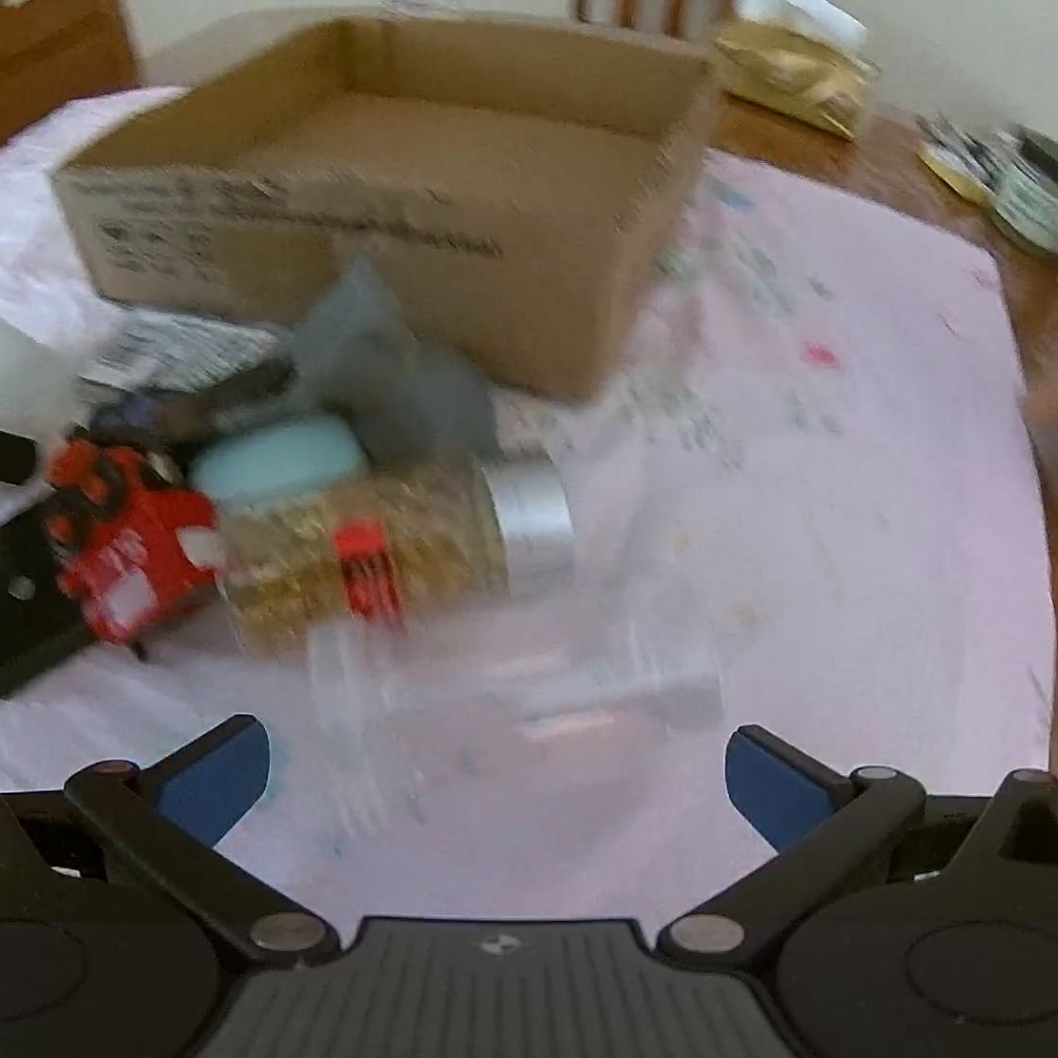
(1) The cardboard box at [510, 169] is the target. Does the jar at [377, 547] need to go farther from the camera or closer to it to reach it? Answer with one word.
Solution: farther
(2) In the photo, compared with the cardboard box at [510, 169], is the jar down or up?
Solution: down
